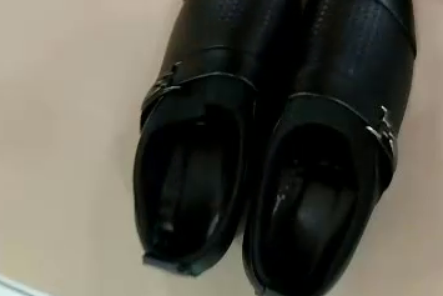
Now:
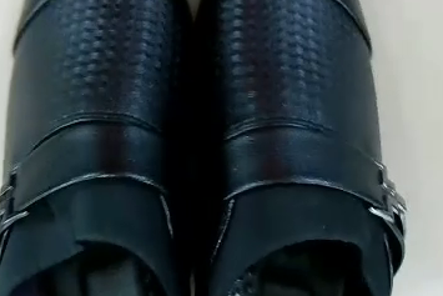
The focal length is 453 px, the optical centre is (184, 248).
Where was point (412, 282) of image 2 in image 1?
out of view
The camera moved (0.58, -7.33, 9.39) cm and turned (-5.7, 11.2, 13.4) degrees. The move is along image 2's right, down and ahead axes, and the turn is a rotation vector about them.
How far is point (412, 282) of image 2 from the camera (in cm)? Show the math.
In image 1: out of view, so can't triangulate
Depth by eye ~ 24.7 cm
